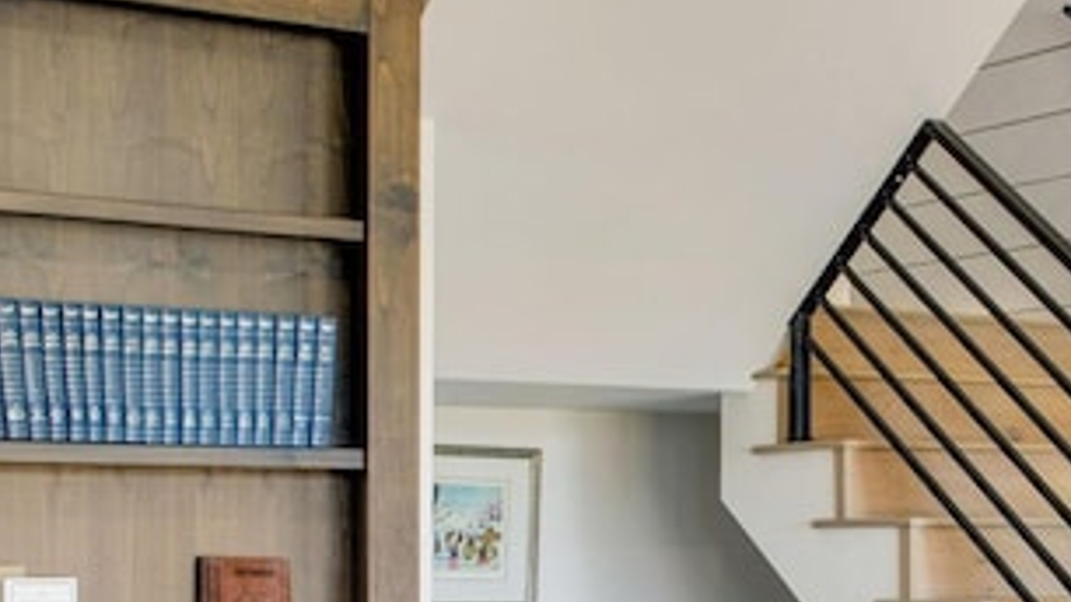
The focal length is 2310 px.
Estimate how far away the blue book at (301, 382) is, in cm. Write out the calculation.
Edge pixels: (306, 315), (301, 448)
True size ≈ 22.3 cm
Apparent size = √((306 - 301)² + (448 - 315)²) = 133 px
Distance = focal length × true size / apparent size = 2310 × 22.3 / 133 = 387.3 cm
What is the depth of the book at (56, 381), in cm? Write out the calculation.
Edge pixels: (51, 301), (58, 443)
True size ≈ 22.4 cm
Apparent size = √((58 - 51)² + (443 - 301)²) = 142 px
Distance = focal length × true size / apparent size = 2310 × 22.4 / 142 = 364.4 cm
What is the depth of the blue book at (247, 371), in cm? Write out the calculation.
Edge pixels: (248, 312), (247, 445)
True size ≈ 22.1 cm
Apparent size = √((248 - 247)² + (445 - 312)²) = 133 px
Distance = focal length × true size / apparent size = 2310 × 22.1 / 133 = 383.8 cm
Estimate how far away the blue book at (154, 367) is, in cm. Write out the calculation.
Edge pixels: (159, 308), (155, 444)
True size ≈ 22.0 cm
Apparent size = √((159 - 155)² + (444 - 308)²) = 136 px
Distance = focal length × true size / apparent size = 2310 × 22.0 / 136 = 373.7 cm
